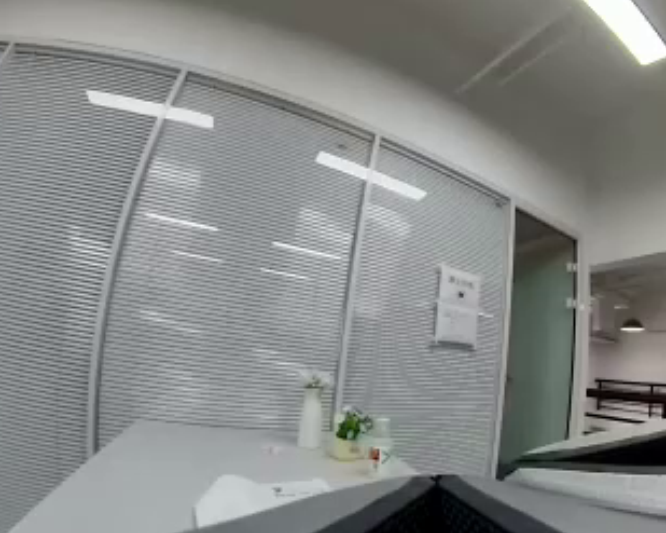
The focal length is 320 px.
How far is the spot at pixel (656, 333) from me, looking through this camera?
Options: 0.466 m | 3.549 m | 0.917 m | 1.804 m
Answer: 3.549 m
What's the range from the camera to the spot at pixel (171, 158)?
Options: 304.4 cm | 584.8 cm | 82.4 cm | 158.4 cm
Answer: 158.4 cm
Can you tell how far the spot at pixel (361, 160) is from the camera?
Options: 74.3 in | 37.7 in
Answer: 74.3 in
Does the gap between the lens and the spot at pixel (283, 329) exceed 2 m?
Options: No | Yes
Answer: No
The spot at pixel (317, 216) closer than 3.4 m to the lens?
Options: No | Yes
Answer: Yes
